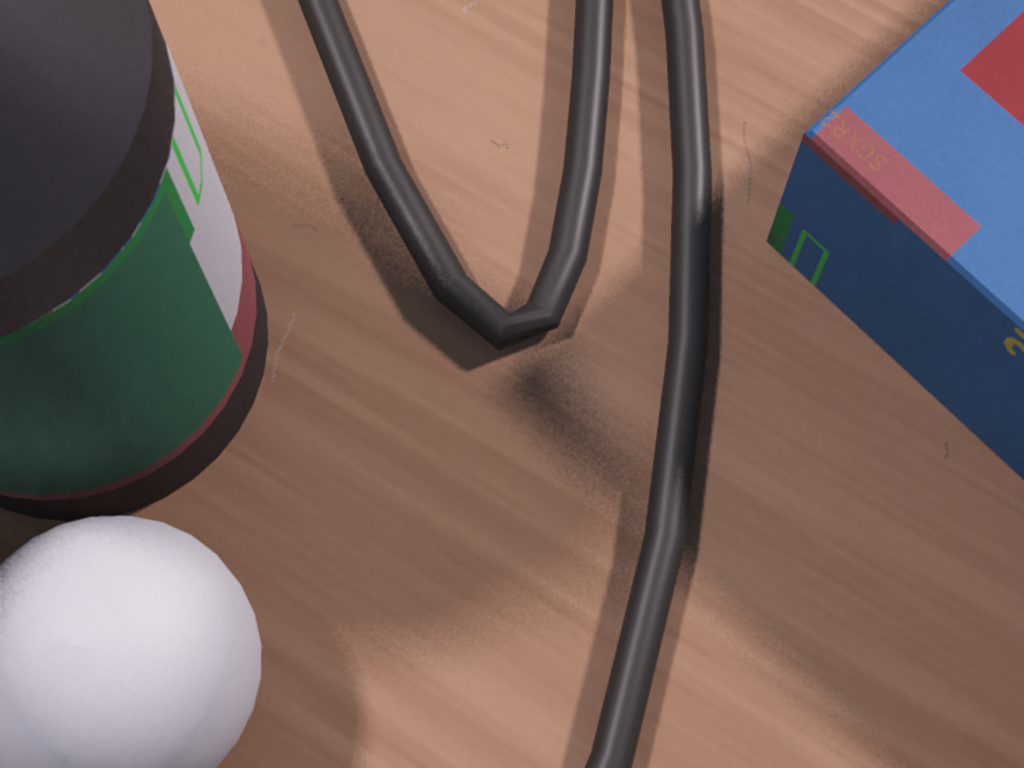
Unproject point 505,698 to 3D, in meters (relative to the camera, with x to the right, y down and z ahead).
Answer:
(-0.001, 0.051, 0.285)

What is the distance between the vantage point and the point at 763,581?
0.954 feet

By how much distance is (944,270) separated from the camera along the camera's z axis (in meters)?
0.264

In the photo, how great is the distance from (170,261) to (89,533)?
0.047 meters

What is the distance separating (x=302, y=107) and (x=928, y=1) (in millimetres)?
117

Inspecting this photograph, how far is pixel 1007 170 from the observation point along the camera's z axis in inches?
10.41

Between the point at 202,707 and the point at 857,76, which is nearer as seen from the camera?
the point at 202,707

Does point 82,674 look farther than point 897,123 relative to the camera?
No

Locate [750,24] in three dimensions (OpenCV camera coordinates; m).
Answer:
(0.044, -0.066, 0.322)

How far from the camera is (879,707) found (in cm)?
28.4

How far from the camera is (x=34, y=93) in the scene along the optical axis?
19.4 cm

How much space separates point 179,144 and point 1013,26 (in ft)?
0.431

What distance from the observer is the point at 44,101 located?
19.5cm

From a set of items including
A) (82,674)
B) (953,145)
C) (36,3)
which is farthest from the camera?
(953,145)

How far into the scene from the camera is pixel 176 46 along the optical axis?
1.055ft

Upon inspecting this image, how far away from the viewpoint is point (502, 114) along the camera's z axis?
317mm

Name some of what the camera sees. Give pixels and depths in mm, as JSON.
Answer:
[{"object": "ball", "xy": [123, 649], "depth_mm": 244}]
